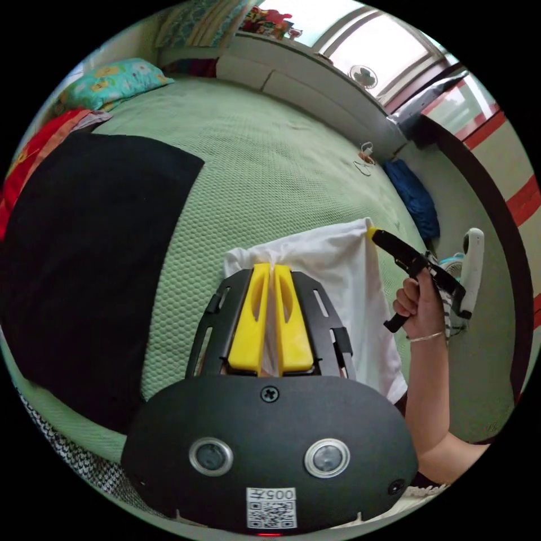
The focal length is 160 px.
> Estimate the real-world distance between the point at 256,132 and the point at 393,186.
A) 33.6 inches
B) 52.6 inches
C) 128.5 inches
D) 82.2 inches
B)
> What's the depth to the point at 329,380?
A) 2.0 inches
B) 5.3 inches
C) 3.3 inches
A)
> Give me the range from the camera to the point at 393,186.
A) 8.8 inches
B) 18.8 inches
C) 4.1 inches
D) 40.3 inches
D)
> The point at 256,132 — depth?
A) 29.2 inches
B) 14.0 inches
B)
